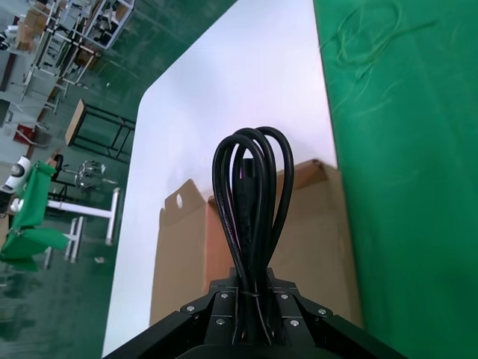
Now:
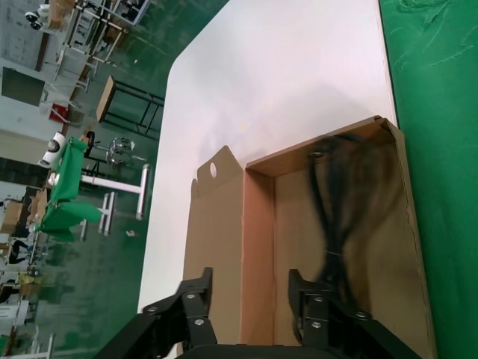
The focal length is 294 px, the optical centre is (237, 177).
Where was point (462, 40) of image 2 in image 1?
[383, 95]
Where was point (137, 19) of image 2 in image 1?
[109, 44]
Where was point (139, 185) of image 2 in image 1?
[109, 209]
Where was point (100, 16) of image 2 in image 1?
[71, 39]
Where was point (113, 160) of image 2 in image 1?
[82, 184]
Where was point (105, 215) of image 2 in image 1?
[73, 241]
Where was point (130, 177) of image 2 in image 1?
[100, 201]
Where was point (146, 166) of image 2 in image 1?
[117, 190]
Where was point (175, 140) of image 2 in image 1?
[144, 170]
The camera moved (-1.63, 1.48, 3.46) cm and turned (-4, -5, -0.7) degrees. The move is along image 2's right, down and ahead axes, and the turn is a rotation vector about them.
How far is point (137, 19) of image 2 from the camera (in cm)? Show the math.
Same point in image 1: (109, 44)
Lens distortion: small
Corrected for the turn = (109, 44) rotated by (4, 5, 0.7) degrees = (136, 22)
Shift in y = 22 - 19 = 3 px, too small to triangulate
Depth ≈ 367.8 cm
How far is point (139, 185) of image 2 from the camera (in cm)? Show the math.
Same point in image 1: (109, 209)
Lens distortion: small
Corrected for the turn = (109, 209) rotated by (4, 5, 0.7) degrees = (139, 186)
Shift in y = 186 - 185 = 1 px, too small to triangulate
Depth ≈ 283.3 cm
